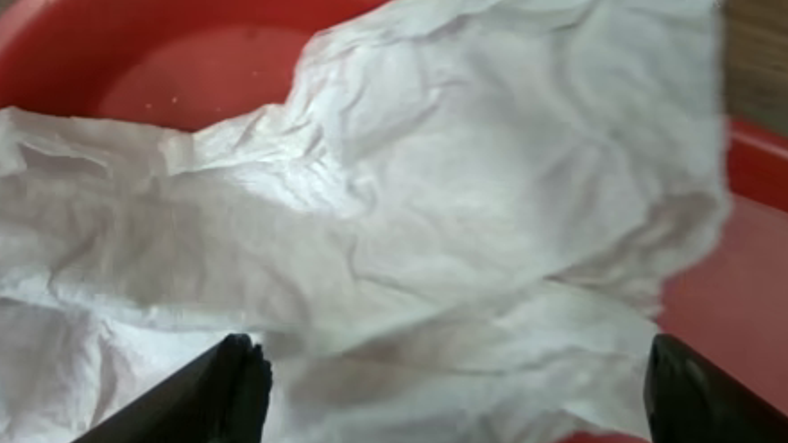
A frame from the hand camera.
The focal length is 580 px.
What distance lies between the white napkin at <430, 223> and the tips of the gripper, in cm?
The fingertips are 3 cm from the white napkin at <430, 223>.
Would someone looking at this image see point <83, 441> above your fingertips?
No.
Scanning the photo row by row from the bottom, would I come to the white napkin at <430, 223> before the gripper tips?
No.
